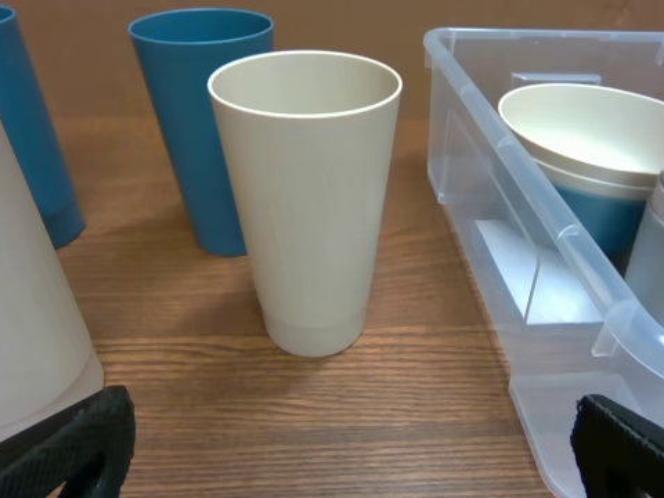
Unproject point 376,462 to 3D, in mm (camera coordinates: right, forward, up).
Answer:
(24, 236, -113)

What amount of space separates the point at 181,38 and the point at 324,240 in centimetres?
19.9

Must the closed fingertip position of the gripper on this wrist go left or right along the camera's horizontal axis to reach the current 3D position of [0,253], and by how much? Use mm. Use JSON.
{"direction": "left", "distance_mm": 133}

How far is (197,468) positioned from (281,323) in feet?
0.292

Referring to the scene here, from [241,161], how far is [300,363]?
14.0cm

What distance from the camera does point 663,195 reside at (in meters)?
0.245

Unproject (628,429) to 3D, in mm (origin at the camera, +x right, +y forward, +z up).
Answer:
(51, 74, -31)

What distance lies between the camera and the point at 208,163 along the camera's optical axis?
0.311m

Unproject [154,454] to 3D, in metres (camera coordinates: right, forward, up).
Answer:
(-0.094, 0.242, -0.109)

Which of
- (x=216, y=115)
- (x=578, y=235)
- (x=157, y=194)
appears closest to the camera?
(x=578, y=235)

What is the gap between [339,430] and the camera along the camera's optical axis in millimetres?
251

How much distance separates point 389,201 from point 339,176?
0.239 meters

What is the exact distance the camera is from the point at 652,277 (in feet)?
0.874

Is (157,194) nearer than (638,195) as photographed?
No

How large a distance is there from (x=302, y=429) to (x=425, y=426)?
6.9 cm

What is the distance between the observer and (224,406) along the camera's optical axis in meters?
0.264

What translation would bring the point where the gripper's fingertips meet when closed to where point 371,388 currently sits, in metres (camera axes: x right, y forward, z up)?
(0.020, 0.177, -0.051)

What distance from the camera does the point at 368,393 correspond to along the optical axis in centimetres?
26.9

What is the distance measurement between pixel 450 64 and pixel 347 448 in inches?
10.85

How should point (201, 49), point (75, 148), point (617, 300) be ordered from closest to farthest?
1. point (617, 300)
2. point (201, 49)
3. point (75, 148)

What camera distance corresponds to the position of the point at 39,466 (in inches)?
2.76

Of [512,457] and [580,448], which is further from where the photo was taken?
[512,457]

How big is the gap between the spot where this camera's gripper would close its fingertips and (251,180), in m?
0.137

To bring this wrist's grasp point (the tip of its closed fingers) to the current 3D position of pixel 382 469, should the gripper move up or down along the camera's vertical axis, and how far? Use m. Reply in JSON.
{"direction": "down", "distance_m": 0.082}

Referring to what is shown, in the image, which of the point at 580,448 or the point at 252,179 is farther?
the point at 252,179

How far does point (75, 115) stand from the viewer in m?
0.590

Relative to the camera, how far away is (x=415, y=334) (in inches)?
11.94
